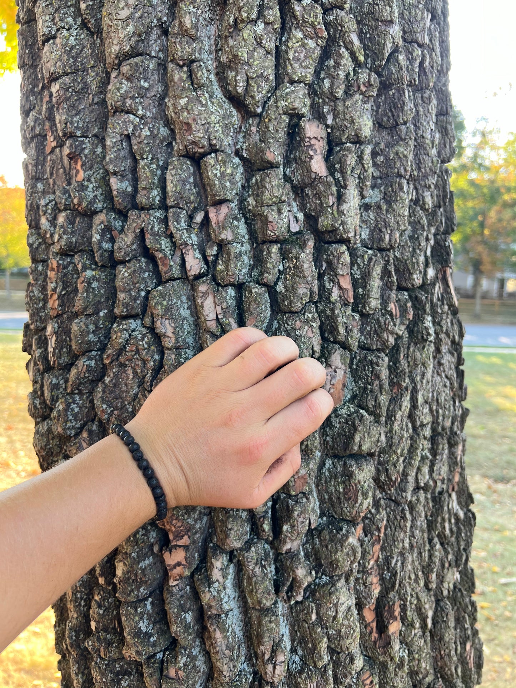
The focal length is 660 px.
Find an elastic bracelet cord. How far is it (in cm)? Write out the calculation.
Location: (144, 469)
Opposite edges: (119, 423), (166, 515)
Span in pixels = √((166 - 119)² + (515 - 423)²) = 103 px
Actual span ≈ 6.2 cm
Depth = focal length × actual span / span in pixels = 660 × 6.2 / 103 = 39.7 cm
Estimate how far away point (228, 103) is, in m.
0.44
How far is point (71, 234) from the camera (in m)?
0.47
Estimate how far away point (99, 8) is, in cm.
45.1
